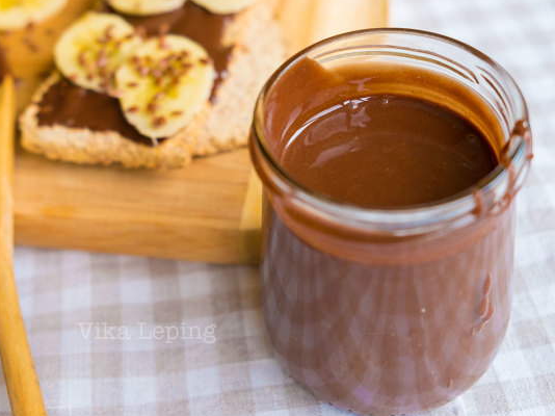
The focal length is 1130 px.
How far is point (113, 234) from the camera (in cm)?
39.9
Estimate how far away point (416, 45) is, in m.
0.335
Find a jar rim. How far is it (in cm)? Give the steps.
Position in the image: (415, 213)
Edge pixels: (257, 147), (529, 161)
Size in pixels = √((529 - 257)² + (161 - 147)²) = 272 px
Actual size ≈ 7.0 cm
Distance = focal length · actual size / size in pixels = 1130 · 7.0 / 272 = 29.1 cm
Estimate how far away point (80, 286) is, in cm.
39.4
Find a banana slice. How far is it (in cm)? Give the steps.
Position in the image: (164, 84)
Edge pixels: (136, 128), (193, 42)
Size in pixels = √((193 - 136)² + (128 - 42)²) = 103 px
Actual size ≈ 3.9 cm
Distance = focal length · actual size / size in pixels = 1130 · 3.9 / 103 = 42.8 cm
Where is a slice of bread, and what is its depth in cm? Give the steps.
Position in the image: (192, 137)
Edge pixels: (28, 150), (284, 58)
Size in pixels = √((284 - 28)² + (150 - 58)²) = 272 px
Actual size ≈ 10.1 cm
Distance = focal length · actual size / size in pixels = 1130 · 10.1 / 272 = 42.0 cm
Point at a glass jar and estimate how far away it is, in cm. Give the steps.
Position in the image: (393, 260)
Edge pixels: (362, 413), (437, 35)
Size in pixels = √((437 - 362)² + (413 - 35)²) = 385 px
Actual size ≈ 10.7 cm
Distance = focal length · actual size / size in pixels = 1130 · 10.7 / 385 = 31.4 cm
